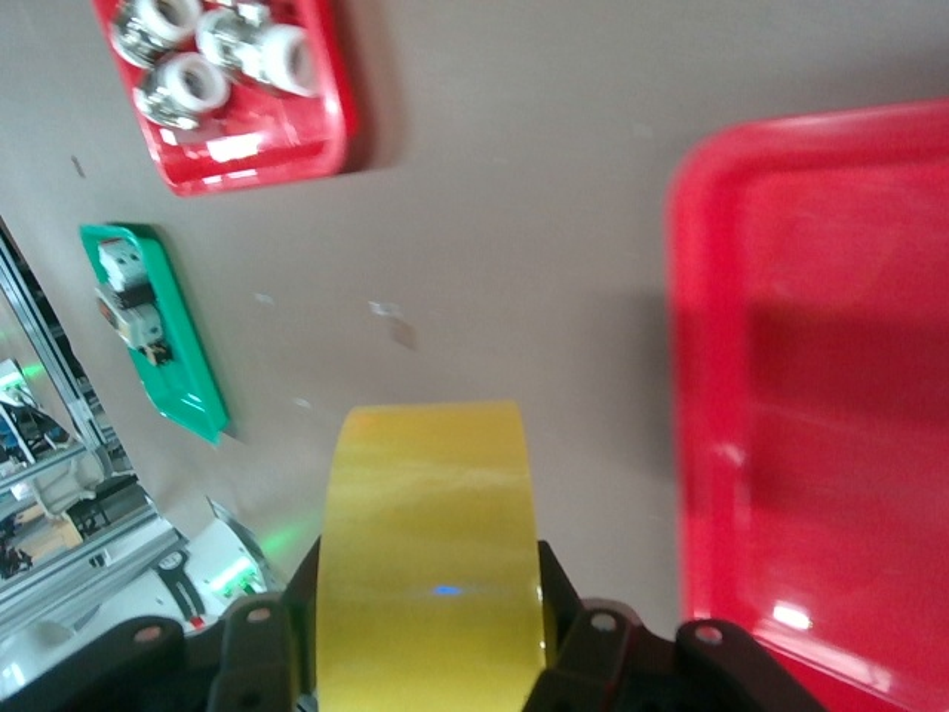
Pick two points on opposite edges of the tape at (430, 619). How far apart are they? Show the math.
Real size ≈ 4.8 cm
Edge pixels: (321, 557), (537, 557)
Size in pixels = 537 - 321 = 216 px
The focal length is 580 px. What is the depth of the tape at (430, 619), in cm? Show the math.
Depth = focal length × real size / size in pixels = 580 × 4.8 / 216 = 12.9 cm
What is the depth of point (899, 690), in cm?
30.5
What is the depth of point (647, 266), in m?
0.301
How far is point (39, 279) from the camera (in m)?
1.380
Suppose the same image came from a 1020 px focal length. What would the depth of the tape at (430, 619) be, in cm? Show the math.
Depth = focal length × real size / size in pixels = 1020 × 4.8 / 216 = 22.7 cm
